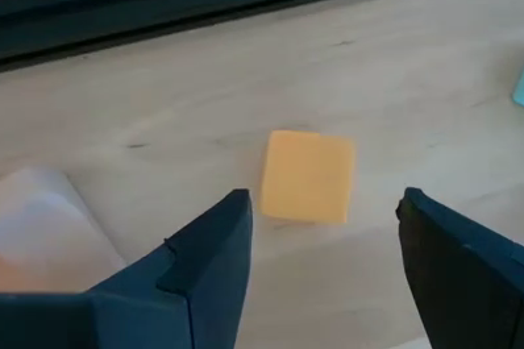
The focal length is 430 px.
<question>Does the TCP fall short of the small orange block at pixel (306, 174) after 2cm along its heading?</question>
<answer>Yes</answer>
